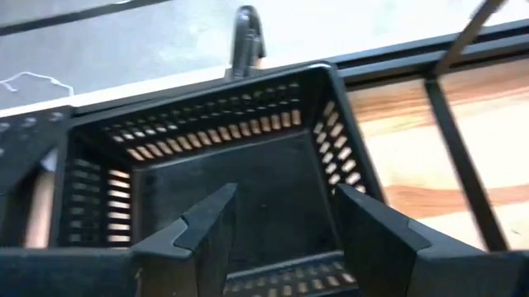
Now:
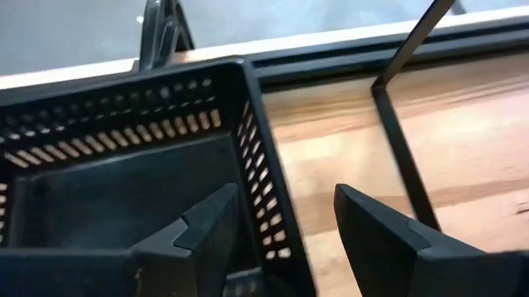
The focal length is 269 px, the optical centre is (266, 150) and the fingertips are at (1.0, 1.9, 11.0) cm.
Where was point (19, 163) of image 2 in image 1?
[137, 156]
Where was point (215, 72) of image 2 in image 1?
[302, 76]
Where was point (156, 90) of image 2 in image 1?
[249, 94]
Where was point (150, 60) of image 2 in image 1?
[240, 68]
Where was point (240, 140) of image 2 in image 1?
[318, 137]
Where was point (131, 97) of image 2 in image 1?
[227, 101]
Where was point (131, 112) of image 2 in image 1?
[226, 113]
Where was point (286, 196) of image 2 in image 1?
[376, 185]
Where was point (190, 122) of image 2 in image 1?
[273, 121]
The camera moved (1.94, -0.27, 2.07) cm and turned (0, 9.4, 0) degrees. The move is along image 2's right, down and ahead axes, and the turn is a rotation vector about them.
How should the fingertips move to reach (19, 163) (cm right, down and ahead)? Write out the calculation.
In image 1: (137, 156)
Lens distortion: small
With the camera's turn undone = (137, 156) rotated by (0, -9.4, 0) degrees = (78, 157)
Parallax in x = 78 - 19 = 59 px
Pixels from centre = 78 - 266 = -188 px
Depth = (focal length * move right - pixels from centre * move ahead) / parallax = (269 * 1.94 - (-188) * 2.07) / 59 = (521.86 - (-389.16)) / 59 = 911.02 / 59 = 15.4 cm
Right of the camera ≈ -14.4 cm
Down from the camera ≈ 0.8 cm
Offset = (right, down, depth) - fingertips = (-14.4, 0.8, 15.4) - (1.0, 1.9, 11.0) = (-15.4, -1.1, 4.4) cm
Between the fingers? no
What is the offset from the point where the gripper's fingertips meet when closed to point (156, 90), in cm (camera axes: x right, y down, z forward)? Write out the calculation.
In image 1: (249, 94)
Lens distortion: small
With the camera's turn undone = (249, 94) rotated by (0, -9.4, 0) degrees = (204, 93)
Parallax in x = 204 - 156 = 48 px
Pixels from centre = 204 - 266 = -62 px
Depth = (focal length * move right - pixels from centre * move ahead) / parallax = (269 * 1.94 - (-62) * 2.07) / 48 = (521.86 - (-128.34)) / 48 = 650.2 / 48 = 13.5 cm
Right of the camera = (x - centre x) * depth / focal length = (156 - 266) * 13.5 / 269 = -5.5 cm
Down from the camera = (y - centre y) * depth / focal length = (90 - 150) * 13.5 / 269 = -3.0 cm
Offset = (right, down, depth) - fingertips = (-5.5, -3.0, 13.5) - (1.0, 1.9, 11.0) = (-6.5, -4.9, 2.5) cm
Between the fingers? no
